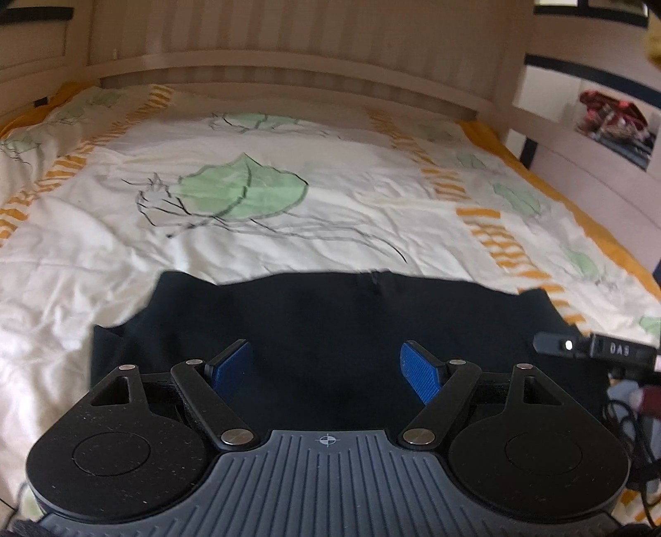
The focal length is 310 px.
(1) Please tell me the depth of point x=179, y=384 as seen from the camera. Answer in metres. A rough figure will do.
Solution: 0.08 metres
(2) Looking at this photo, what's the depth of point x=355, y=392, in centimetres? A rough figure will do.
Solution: 20 centimetres
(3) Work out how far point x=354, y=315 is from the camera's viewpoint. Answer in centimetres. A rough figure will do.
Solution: 24 centimetres
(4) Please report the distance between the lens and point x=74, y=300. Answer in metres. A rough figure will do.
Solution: 0.22 metres
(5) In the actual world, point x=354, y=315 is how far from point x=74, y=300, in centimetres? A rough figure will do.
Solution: 27 centimetres
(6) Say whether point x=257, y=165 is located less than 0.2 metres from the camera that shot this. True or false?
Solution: False
